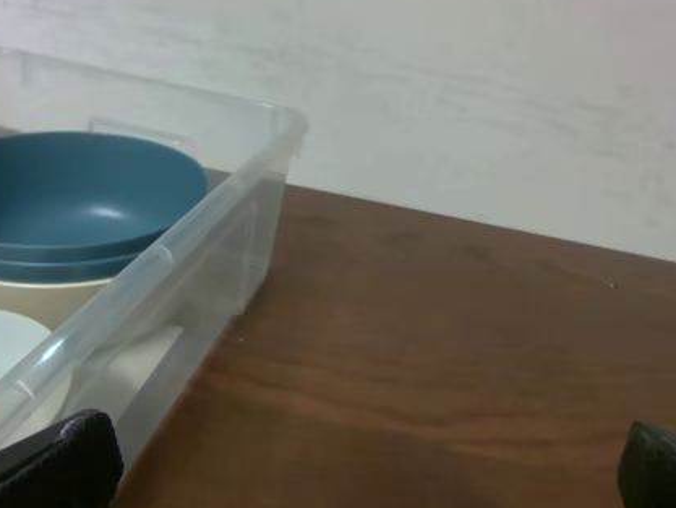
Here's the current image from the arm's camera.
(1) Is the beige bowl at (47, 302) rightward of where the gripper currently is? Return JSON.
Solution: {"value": false}
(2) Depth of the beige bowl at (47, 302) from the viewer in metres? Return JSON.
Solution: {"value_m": 0.273}
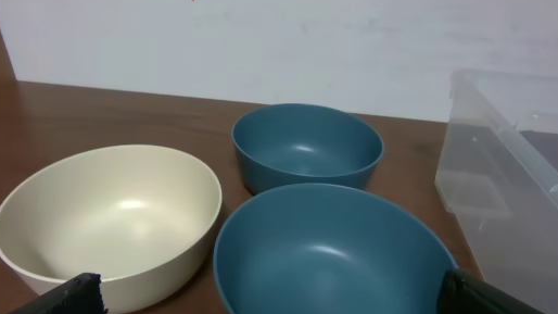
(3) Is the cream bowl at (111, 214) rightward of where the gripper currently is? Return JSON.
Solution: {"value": false}
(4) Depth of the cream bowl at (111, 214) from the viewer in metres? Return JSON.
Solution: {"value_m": 0.352}
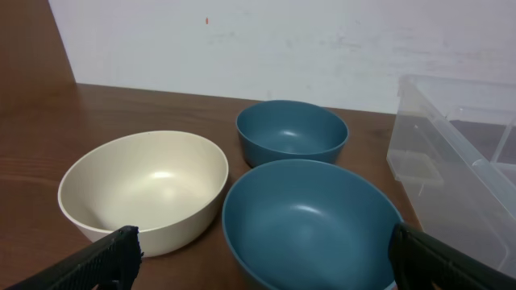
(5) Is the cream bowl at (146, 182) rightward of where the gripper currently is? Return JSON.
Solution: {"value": false}
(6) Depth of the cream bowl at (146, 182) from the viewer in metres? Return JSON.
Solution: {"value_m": 0.352}
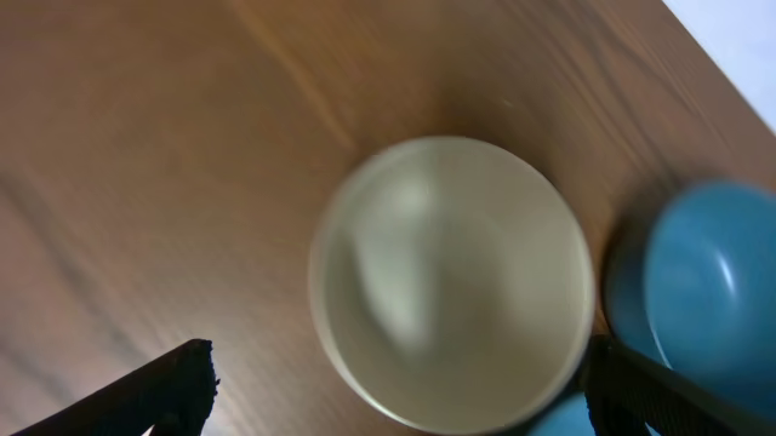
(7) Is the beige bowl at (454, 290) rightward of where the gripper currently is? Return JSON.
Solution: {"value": true}
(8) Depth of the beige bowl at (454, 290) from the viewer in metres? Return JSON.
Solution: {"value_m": 0.290}
